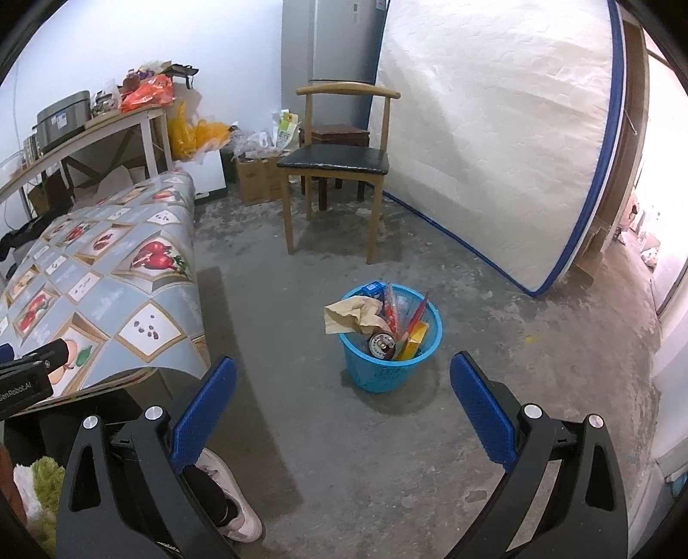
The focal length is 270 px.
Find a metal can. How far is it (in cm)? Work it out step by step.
Position in the image: (381, 344)
Edges: (381, 332), (381, 359)
Size in pixels = 359 - 332 = 27 px
Physical size ≈ 5.8 cm
Depth = focal length × physical size / size in pixels = 270 × 5.8 / 27 = 58.0 cm
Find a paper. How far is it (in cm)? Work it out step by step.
Position in the image: (354, 313)
Edges: (356, 296), (356, 332)
Size in pixels = 332 - 296 = 36 px
Physical size ≈ 8.2 cm
Depth = focal length × physical size / size in pixels = 270 × 8.2 / 36 = 61.5 cm
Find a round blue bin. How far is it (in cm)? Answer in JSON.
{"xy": [373, 375], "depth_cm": 59.0}
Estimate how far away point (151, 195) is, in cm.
50.6
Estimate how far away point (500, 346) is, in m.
0.78
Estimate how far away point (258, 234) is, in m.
1.26
